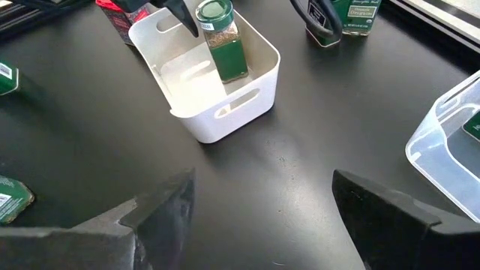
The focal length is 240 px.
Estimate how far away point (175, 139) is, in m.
0.340
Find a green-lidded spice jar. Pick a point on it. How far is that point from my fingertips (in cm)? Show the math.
Where the fingertips would meet: pixel (265, 177), depth ≈ 10.9 cm
Green-lidded spice jar: pixel (223, 41), depth ≈ 30.8 cm
Forward = object depth - fingertip depth = 30.8 - 10.9 = 19.9 cm
Right of the fingertips ≈ -3.4 cm
Down from the fingertips ≈ -13.9 cm
Total distance = √(forward² + right² + down²) = √(19.9² + (-3.4)² + (-13.9)²) = 24.5 cm
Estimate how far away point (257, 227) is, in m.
0.268
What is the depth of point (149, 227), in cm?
6.6
